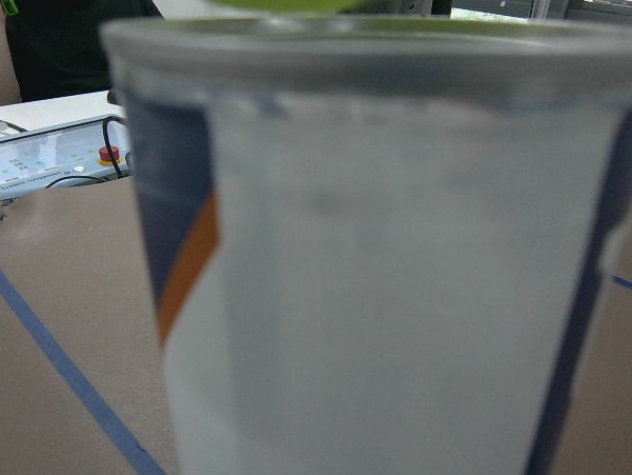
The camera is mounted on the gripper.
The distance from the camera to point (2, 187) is 65.0 centimetres.
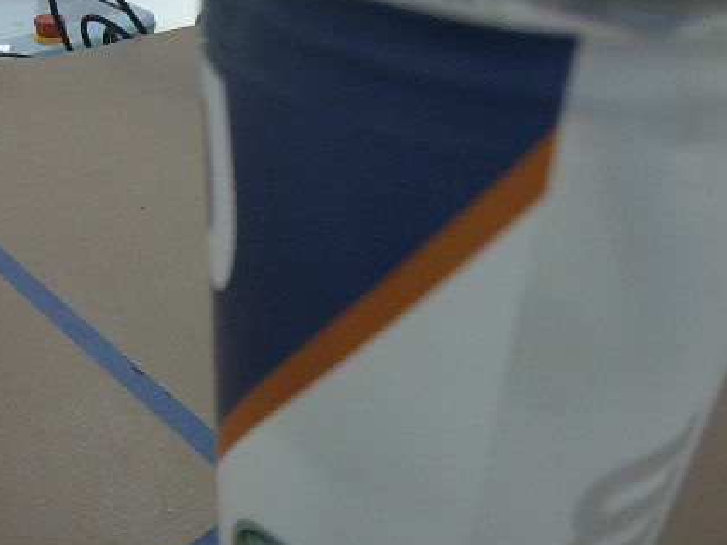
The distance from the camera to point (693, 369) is 12.0 centimetres.
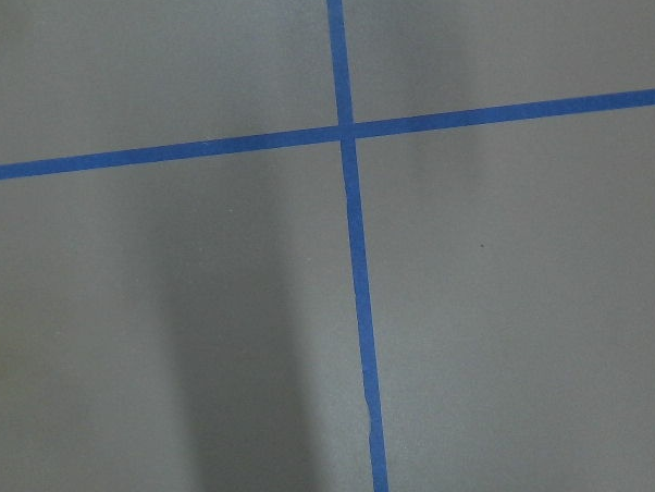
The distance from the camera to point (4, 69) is 34.3 centimetres.
